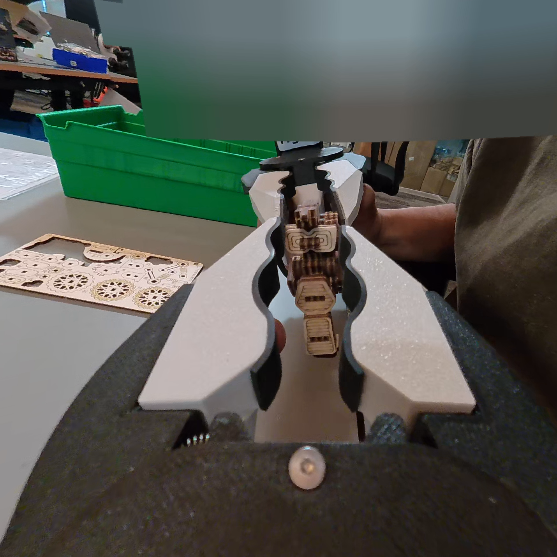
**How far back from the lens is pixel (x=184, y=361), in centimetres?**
7.6 cm

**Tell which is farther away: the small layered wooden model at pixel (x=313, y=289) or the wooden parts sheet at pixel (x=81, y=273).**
the wooden parts sheet

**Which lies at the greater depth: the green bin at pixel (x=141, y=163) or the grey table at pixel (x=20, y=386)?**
the green bin

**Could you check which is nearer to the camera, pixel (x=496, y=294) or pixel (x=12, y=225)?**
pixel (x=496, y=294)

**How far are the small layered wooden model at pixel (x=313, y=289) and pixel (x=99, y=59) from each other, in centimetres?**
316.3 cm

